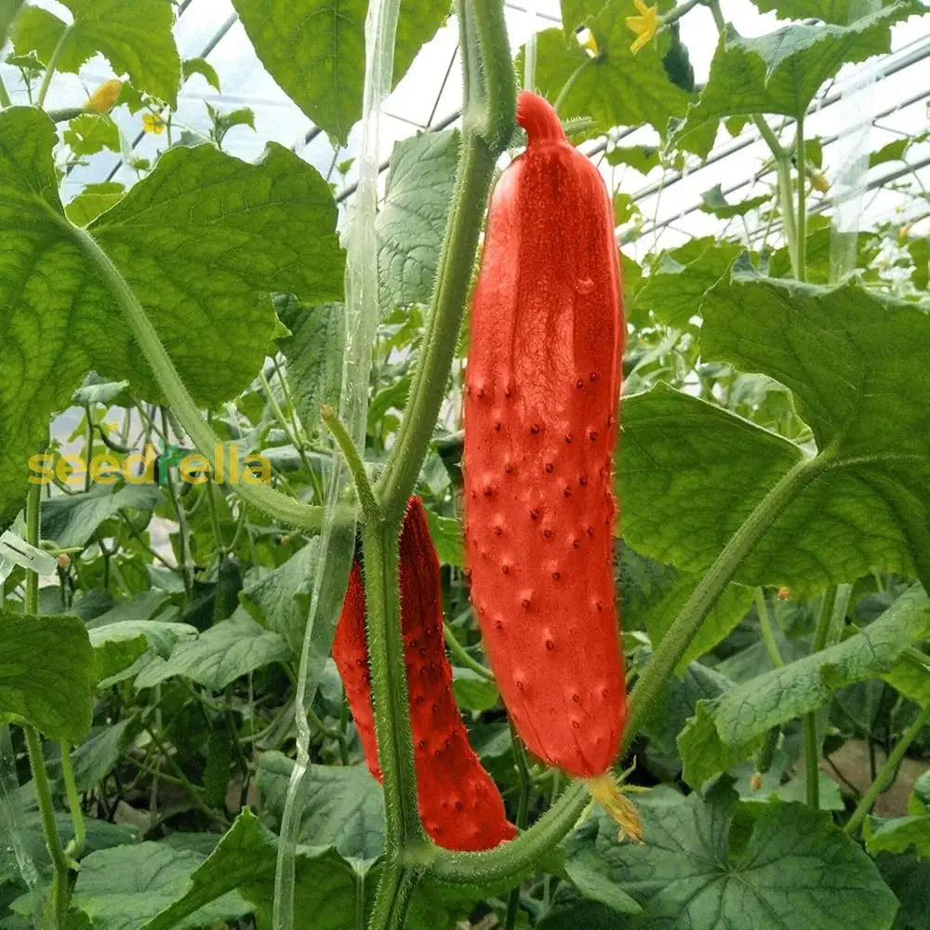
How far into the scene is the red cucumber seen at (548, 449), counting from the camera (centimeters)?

41.9

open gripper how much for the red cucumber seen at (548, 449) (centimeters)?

4.1

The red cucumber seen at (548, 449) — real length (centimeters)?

18.5

